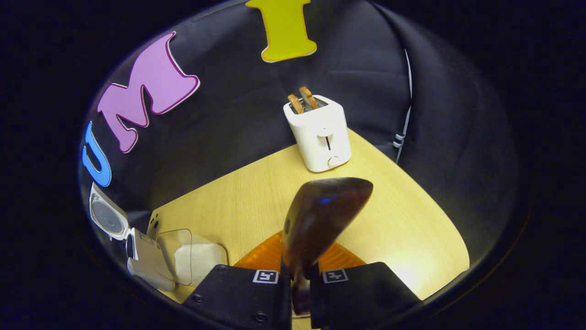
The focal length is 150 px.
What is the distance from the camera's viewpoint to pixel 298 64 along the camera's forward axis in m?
0.304

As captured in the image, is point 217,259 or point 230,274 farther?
point 217,259

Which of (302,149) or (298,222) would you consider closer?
(298,222)

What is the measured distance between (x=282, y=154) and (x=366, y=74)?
0.427 m

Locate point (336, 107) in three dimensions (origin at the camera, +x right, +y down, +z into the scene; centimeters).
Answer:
(8.9, -14.8, 27.6)

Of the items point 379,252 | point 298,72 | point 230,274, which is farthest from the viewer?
point 298,72

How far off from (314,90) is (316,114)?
18.3 centimetres

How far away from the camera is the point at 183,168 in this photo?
16.35 inches

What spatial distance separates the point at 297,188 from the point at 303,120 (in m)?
0.187

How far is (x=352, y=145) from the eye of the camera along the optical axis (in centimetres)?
41.7

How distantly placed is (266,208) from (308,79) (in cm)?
42.2

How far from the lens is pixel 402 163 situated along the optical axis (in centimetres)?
48.6

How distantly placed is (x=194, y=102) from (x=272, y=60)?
0.228 m

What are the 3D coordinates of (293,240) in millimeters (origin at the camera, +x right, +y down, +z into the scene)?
(0, 41, 67)

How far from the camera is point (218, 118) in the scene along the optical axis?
13.57 inches

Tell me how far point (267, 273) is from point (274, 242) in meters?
0.049

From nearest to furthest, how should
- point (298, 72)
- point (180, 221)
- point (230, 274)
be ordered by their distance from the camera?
point (230, 274) → point (298, 72) → point (180, 221)

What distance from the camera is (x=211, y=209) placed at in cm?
40.9

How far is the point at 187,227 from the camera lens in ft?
1.239

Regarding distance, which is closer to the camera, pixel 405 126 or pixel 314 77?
pixel 314 77

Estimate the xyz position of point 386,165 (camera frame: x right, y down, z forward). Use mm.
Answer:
(232, -11, 317)

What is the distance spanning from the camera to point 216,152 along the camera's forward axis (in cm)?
43.1

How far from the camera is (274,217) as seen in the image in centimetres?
32.2
